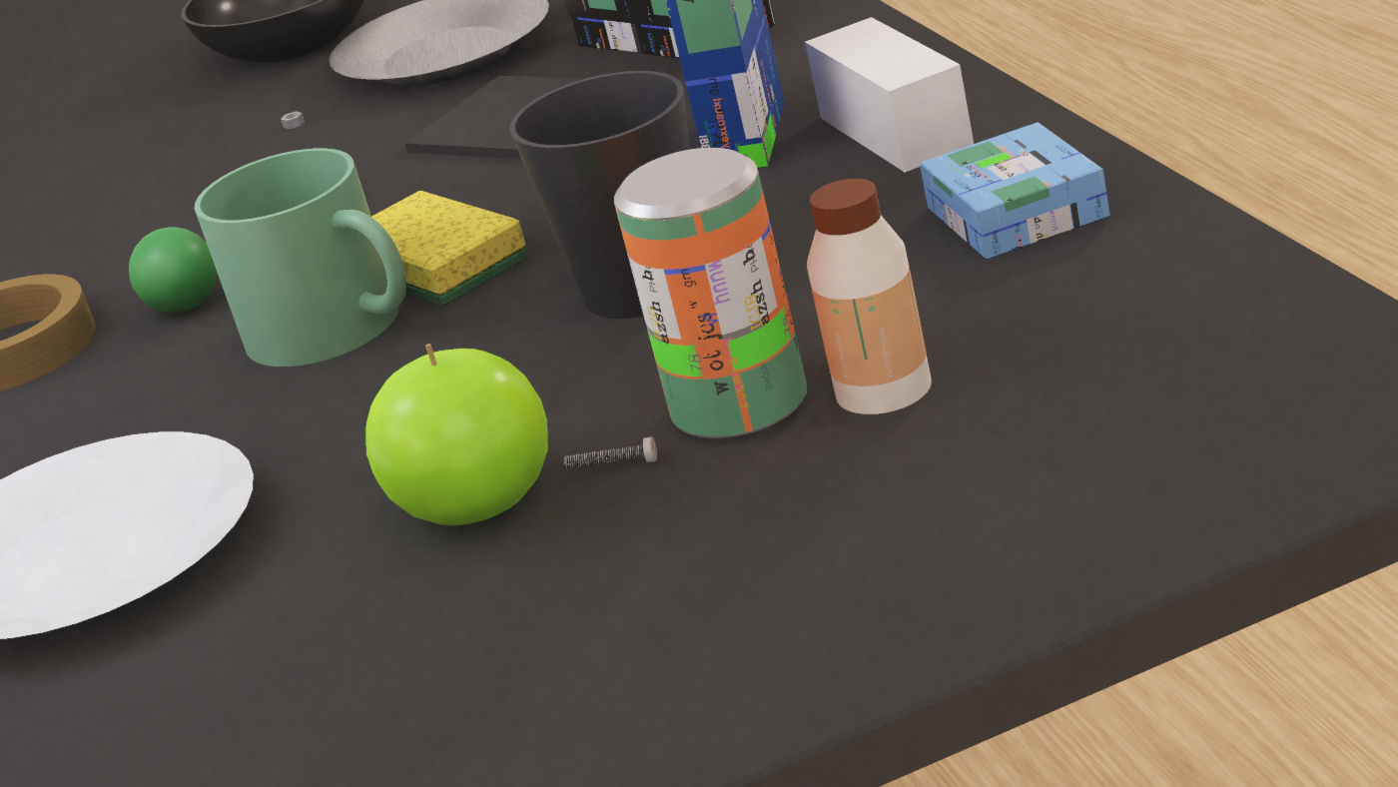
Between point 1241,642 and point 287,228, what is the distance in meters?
1.084

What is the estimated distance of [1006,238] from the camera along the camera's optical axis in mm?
1168

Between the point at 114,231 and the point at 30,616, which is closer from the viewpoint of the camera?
the point at 30,616

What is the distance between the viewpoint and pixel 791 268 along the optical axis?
3.973 feet

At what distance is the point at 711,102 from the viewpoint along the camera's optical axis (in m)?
1.314

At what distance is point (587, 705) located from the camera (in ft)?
2.999

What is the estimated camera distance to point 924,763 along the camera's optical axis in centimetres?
88.0

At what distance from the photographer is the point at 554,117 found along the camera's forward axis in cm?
121.4

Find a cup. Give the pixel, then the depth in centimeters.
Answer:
[598, 170], 114.8 centimeters

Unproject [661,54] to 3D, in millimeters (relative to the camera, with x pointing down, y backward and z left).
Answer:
(-223, -1524, 25)

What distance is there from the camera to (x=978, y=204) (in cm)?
116.3

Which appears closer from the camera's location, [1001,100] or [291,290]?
[291,290]

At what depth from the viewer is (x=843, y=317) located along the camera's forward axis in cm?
103.9

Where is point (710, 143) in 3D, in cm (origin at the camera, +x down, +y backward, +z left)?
(-14.4, -132.8, -0.7)

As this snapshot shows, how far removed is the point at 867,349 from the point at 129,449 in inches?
15.13

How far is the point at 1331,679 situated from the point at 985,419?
99.7 centimetres

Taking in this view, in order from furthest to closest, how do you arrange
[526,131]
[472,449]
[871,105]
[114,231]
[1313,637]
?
[1313,637], [114,231], [871,105], [526,131], [472,449]

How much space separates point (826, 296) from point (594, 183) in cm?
16.9

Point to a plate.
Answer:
[112, 523]
